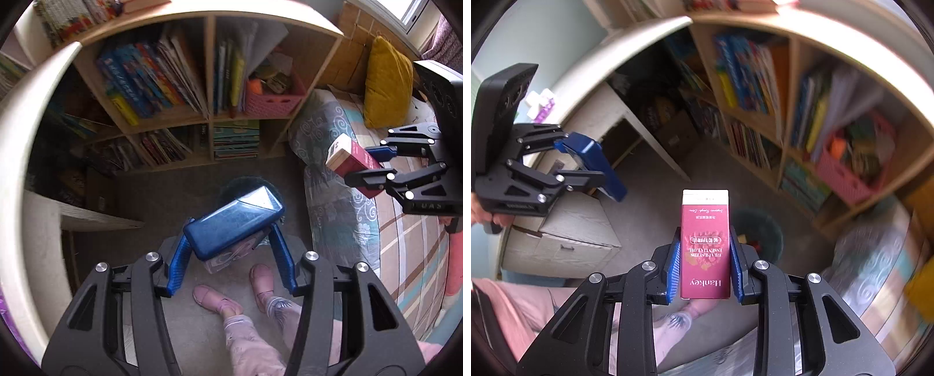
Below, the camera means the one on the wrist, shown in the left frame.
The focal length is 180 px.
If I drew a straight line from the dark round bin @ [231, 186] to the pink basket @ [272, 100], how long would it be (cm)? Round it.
31 centimeters

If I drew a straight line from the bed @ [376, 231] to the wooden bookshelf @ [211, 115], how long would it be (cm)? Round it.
62 centimeters

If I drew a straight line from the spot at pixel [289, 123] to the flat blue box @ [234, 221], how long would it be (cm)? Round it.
62 centimeters

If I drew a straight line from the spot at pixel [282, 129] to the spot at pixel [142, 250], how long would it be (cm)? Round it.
82 centimeters

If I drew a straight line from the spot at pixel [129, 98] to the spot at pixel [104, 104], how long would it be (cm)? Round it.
8 centimeters

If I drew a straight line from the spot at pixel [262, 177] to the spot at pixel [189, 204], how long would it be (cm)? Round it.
38 centimeters

